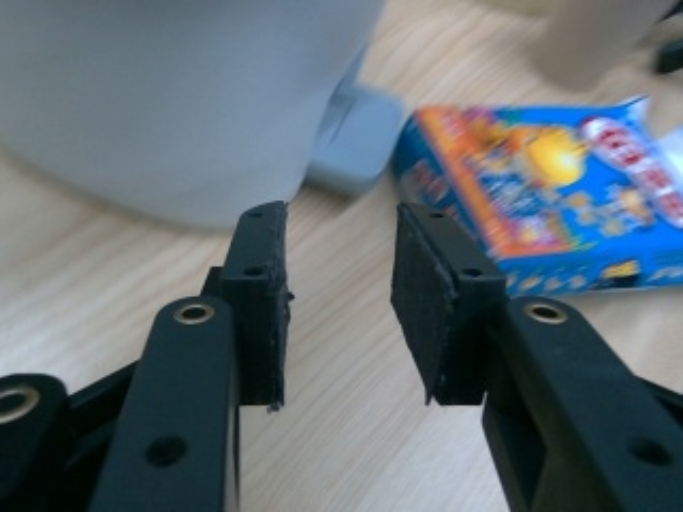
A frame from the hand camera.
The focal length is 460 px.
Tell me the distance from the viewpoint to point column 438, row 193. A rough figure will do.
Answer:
22 centimetres
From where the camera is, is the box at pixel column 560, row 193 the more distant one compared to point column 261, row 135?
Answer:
yes
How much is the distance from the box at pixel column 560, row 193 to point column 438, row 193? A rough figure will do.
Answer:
6 centimetres
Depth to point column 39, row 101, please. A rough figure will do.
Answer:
16 centimetres
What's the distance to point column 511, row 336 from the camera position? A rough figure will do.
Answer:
8 centimetres
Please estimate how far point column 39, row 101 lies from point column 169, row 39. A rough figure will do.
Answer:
7 centimetres
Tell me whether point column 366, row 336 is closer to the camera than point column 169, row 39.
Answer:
no
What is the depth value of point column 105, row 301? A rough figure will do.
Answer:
18 centimetres
